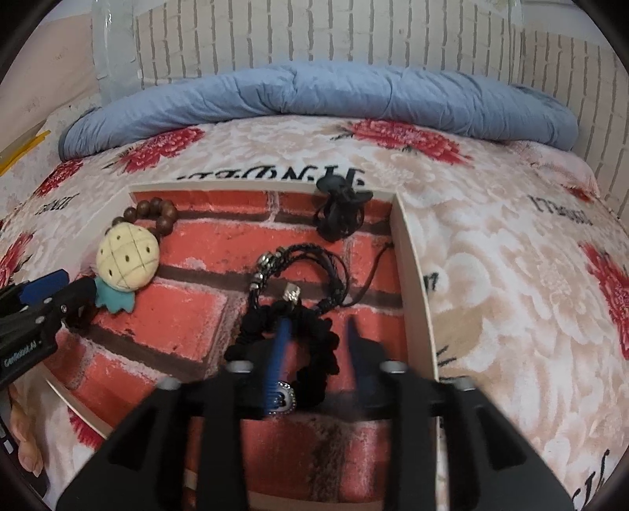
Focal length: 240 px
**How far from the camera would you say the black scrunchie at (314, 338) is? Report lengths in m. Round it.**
Approximately 0.13m.

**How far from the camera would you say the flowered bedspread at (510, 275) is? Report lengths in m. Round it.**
Approximately 0.17m.

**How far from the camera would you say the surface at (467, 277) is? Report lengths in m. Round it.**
Approximately 0.18m.

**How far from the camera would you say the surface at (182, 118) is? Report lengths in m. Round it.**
Approximately 0.51m.

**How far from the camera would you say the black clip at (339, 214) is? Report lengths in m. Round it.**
Approximately 0.19m.

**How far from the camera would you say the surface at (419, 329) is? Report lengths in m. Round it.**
Approximately 0.13m.

